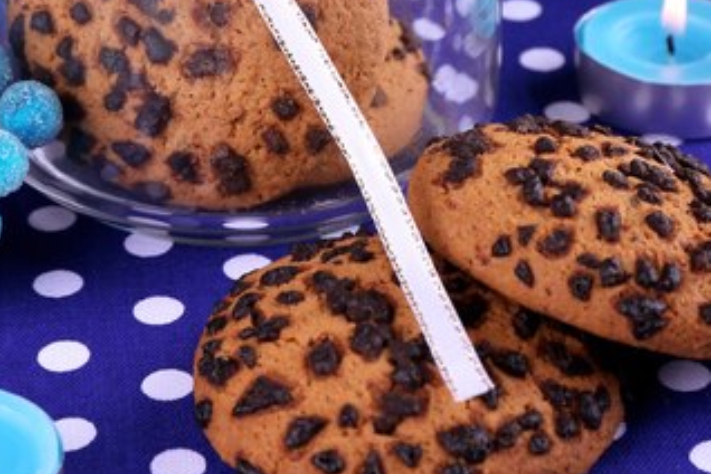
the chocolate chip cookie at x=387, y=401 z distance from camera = 53.5 centimeters
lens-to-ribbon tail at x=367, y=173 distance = 56.2 centimeters
